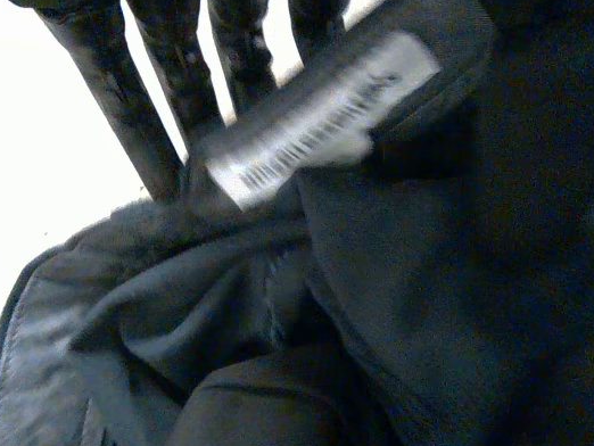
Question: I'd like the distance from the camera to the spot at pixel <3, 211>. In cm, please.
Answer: 48.6

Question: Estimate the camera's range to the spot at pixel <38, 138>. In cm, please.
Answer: 52.0

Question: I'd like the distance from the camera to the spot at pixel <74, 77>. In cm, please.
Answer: 55.7

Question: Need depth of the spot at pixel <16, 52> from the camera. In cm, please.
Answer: 52.8

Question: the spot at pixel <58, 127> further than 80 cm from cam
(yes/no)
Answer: No.

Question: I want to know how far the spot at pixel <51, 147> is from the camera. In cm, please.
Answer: 52.5

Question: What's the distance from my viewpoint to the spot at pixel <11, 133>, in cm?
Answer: 50.6

